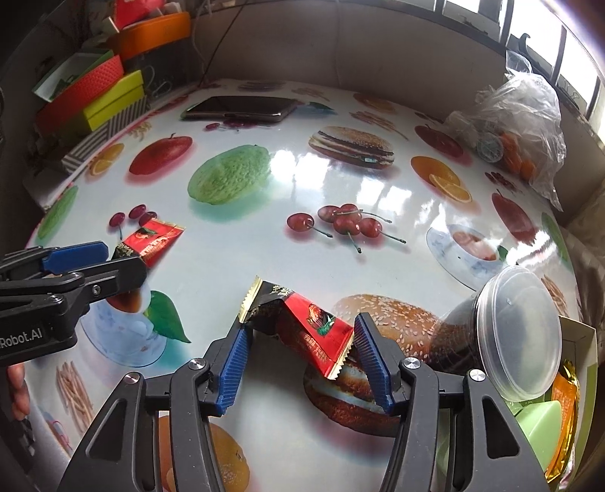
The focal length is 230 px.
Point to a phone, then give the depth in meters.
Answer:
[238,106], 0.271 meters

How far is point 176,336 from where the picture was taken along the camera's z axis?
0.391ft

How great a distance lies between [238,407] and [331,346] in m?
0.06

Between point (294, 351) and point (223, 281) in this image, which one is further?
point (223, 281)

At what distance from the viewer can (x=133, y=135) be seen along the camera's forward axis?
0.26m

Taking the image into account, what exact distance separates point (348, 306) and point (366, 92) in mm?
433

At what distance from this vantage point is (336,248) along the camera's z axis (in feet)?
0.51

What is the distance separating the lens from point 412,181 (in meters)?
0.20

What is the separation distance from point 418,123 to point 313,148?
212 millimetres

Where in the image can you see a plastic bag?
(525,121)

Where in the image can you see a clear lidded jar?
(518, 333)

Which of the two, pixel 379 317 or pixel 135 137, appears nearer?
pixel 379 317

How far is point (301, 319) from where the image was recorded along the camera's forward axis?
0.11m

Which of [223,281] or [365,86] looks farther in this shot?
[365,86]

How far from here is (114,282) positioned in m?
0.09

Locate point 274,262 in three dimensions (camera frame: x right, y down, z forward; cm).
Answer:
(-1.8, 0.3, 14.9)

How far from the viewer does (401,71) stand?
0.993 ft

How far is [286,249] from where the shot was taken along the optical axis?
15.4 centimetres

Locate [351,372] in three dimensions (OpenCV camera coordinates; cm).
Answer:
(2.7, 6.2, 11.3)

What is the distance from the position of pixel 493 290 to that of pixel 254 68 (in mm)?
551
